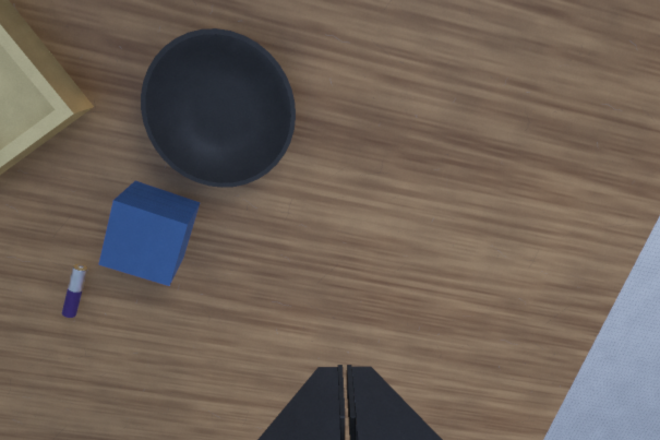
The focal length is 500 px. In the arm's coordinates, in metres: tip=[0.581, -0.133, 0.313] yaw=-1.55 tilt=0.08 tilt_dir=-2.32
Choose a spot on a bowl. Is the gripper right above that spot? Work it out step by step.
Bowl: pixel (217, 107)
Going straight down, the gripper lands at: (310, 147)
Gap right in the image ≈ -0.062 m
Gap up in the image ≈ 0.028 m
Image right, in the arm's axes = (cos(yaw), sin(yaw)) = (cos(-1.55), sin(-1.55)) = (0.021, -1.000)
Image up, in the arm's axes = (-sin(yaw), cos(yaw)) = (1.000, 0.021)
Move = gap right * image right + gap up * image up = -0.062 * (0.021, -1.000) + 0.028 * (1.000, 0.021) = (0.027, 0.063) m
Goal = tip + move = (0.581, -0.133) + (0.027, 0.063) = (0.608, -0.070) m
Distance to move = sqrt(0.027^2 + 0.063^2) = 0.069 m
Lined up (within 0.02 m)? 0.069 >= 0.02, so no
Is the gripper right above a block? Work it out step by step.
Block: pixel (148, 233)
Going straight down, the gripper lands at: (310, 147)
Gap right in the image ≈ -0.109 m
Gap up in the image ≈ -0.044 m
Image right, in the arm's axes = (cos(yaw), sin(yaw)) = (cos(-1.55), sin(-1.55)) = (0.021, -1.000)
Image up, in the arm's axes = (-sin(yaw), cos(yaw)) = (1.000, 0.021)
Move = gap right * image right + gap up * image up = -0.109 * (0.021, -1.000) + (-0.044) * (1.000, 0.021) = (-0.046, 0.108) m
Goal = tip + move = (0.581, -0.133) + (-0.046, 0.108) = (0.535, -0.025) m
Distance to move = sqrt((-0.046)^2 + 0.108^2) = 0.117 m
Lined up (within 0.02 m)? 0.117 >= 0.02, so no
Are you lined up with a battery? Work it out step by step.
Battery: pixel (74, 290)
Going straight down, the gripper lands at: (310, 147)
Gap right in the image ≈ -0.183 m
Gap up in the image ≈ -0.103 m
Image right, in the arm's axes = (cos(yaw), sin(yaw)) = (cos(-1.55), sin(-1.55)) = (0.021, -1.000)
Image up, in the arm's axes = (-sin(yaw), cos(yaw)) = (1.000, 0.021)
Move = gap right * image right + gap up * image up = -0.183 * (0.021, -1.000) + (-0.103) * (1.000, 0.021) = (-0.107, 0.181) m
Goal = tip + move = (0.581, -0.133) + (-0.107, 0.181) = (0.474, 0.048) m
Distance to move = sqrt((-0.107)^2 + 0.181^2) = 0.210 m
Lined up (within 0.02 m)? 0.210 >= 0.02, so no
